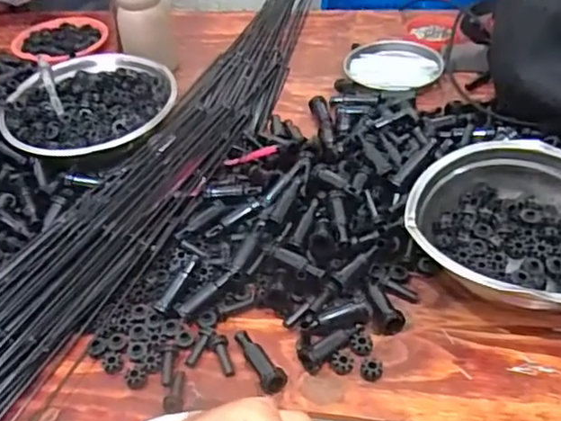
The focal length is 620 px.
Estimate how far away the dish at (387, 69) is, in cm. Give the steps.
Opposite edges: (342, 66), (444, 66)
True span: about 14.6 cm
Span in pixels = 444 - 342 = 102 px
Distance = focal length * true span / span in pixels = 620 * 14.6 / 102 = 88.7 cm
